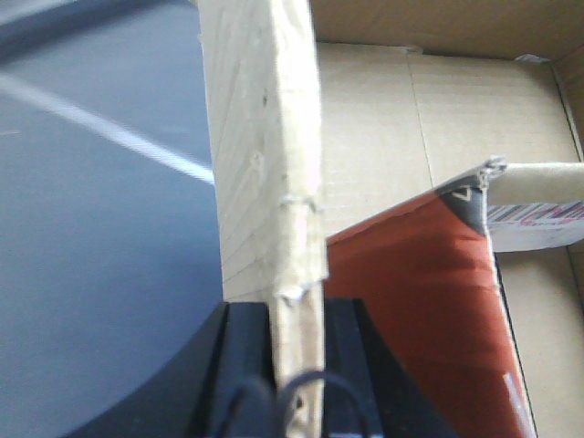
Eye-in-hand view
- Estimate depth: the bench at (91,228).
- 62.3 centimeters
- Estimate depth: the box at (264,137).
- 10.6 centimeters
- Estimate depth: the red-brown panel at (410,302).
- 17.4 centimeters
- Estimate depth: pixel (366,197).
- 31.1 centimeters
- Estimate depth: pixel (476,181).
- 15.1 centimeters
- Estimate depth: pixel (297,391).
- 8.1 centimeters
